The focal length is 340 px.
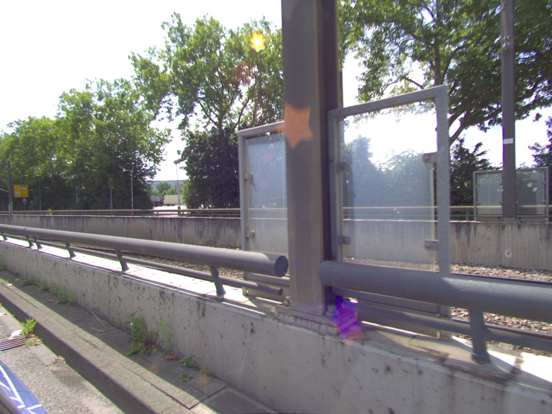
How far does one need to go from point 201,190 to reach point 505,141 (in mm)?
28457

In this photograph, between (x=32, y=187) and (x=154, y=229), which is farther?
(x=32, y=187)

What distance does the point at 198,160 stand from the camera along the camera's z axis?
32022 mm

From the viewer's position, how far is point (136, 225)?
66.4 ft

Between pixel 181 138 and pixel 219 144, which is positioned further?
pixel 181 138

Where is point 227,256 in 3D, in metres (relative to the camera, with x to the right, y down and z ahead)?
(-1.75, 1.76, 12.59)

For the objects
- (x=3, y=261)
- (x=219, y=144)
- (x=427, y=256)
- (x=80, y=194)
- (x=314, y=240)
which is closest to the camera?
(x=3, y=261)

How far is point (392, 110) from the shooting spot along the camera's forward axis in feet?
6.37

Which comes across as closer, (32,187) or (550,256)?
(550,256)

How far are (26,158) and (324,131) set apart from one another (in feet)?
237

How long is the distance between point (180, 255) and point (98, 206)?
41222 mm

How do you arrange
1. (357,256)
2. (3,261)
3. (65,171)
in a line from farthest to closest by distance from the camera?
(65,171) → (357,256) → (3,261)

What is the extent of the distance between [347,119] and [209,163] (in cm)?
2903

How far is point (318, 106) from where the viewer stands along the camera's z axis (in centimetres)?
198

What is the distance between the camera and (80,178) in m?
52.4

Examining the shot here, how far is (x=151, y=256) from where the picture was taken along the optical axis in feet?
43.3

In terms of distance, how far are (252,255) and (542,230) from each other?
8.54 metres

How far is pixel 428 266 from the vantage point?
9.06 metres

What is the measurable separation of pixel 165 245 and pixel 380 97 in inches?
699

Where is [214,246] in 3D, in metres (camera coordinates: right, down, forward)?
(-2.79, 1.72, 15.58)

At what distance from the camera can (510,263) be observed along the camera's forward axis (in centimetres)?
840

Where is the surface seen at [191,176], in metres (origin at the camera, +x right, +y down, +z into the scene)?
(-7.96, -2.82, 32.73)

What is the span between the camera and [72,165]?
169 ft
